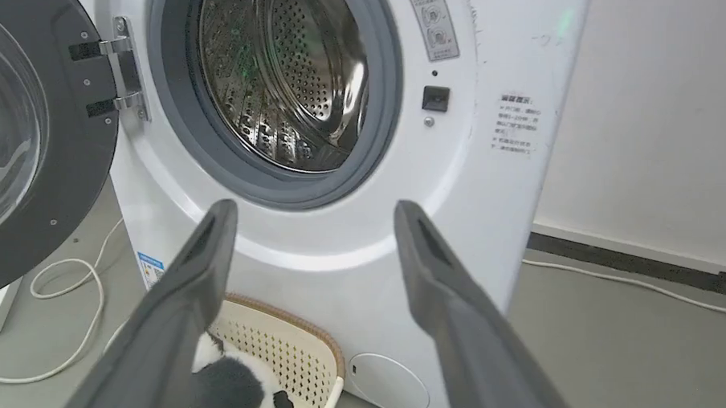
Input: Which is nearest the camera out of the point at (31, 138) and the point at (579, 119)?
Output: The point at (31, 138)
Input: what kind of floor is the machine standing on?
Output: It's standing on a plain, smooth grey floor.
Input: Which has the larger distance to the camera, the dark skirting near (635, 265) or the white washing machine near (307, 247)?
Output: The dark skirting
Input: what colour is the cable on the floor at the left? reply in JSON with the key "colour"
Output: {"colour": "white"}
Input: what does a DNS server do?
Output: It translates domain names into IP addresses so computers can find each other.
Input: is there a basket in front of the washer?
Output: Yes, there's one below the opening.
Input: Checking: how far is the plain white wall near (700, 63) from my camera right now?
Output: 70.2 centimetres
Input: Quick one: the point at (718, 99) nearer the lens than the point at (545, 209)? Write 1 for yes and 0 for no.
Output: 1
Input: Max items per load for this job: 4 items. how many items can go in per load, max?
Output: The max is 4 items per load.
